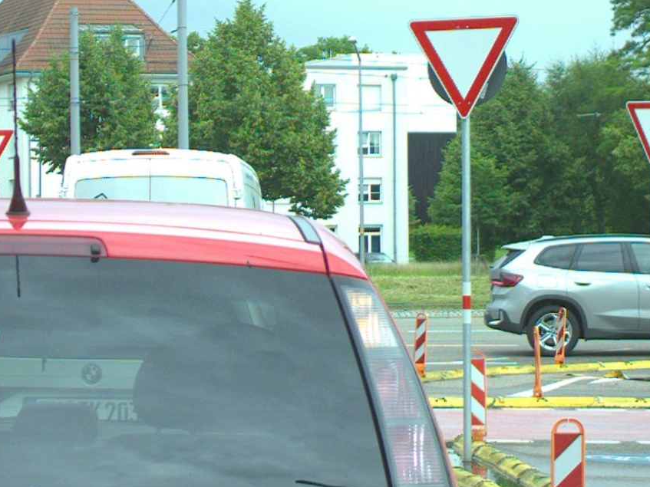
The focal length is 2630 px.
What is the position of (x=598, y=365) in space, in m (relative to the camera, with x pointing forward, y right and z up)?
(32.51, 3.35, -1.49)

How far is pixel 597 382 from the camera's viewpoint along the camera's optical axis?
30.5 m

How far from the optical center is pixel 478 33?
1928 cm

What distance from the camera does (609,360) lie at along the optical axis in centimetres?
3546

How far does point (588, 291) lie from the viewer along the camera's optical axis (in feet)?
117

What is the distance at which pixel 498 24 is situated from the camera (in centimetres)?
1924

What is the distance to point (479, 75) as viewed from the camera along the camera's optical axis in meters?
19.3

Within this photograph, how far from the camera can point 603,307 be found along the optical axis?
35607 millimetres

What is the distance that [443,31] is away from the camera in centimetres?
1935

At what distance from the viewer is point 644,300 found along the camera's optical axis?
117ft
